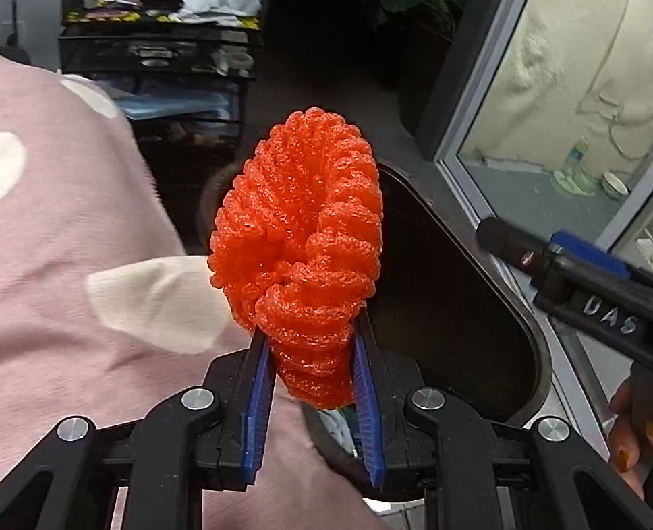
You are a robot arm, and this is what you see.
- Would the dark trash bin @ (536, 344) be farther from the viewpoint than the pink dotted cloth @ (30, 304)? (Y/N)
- Y
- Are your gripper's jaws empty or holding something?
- They are holding a ridged orange-red object.
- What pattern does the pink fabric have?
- Large white spots
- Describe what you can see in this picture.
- A gripper with blue-lined jaws holds a ridged, glossy orange-red object above a dark bin, with a pink and white cloth on the left and a glass door on the right.
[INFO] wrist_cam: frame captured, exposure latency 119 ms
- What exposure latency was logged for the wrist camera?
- The logged exposure latency was 119 ms.
